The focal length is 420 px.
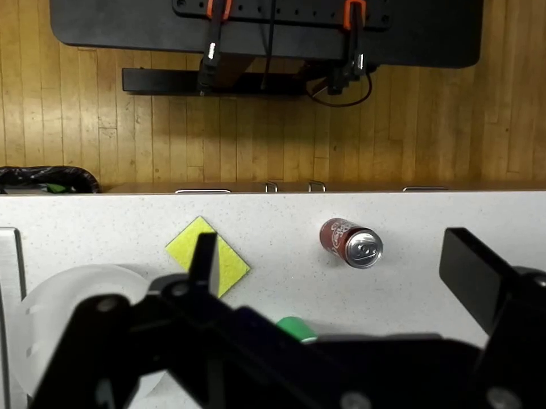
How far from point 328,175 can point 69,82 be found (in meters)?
0.941

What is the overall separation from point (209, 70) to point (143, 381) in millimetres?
479

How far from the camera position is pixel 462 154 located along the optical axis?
5.458ft

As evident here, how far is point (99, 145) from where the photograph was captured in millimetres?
1368

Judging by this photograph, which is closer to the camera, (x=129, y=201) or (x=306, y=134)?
(x=129, y=201)

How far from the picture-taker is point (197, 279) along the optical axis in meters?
0.123

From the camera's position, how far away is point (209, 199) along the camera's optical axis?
2.036 feet

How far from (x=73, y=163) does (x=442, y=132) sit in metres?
1.348

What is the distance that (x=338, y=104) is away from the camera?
1532 millimetres

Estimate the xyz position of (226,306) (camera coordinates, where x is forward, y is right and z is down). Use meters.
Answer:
(0.105, -0.012, 0.026)

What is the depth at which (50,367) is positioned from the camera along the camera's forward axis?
0.085 meters

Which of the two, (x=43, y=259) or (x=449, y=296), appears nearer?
(x=43, y=259)

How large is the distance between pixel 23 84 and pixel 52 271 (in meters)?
0.997

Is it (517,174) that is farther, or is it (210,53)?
(517,174)

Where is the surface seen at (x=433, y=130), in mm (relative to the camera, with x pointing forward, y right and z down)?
(1625, 607, -283)

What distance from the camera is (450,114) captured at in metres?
1.630

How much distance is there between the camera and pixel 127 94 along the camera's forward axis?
1370 mm
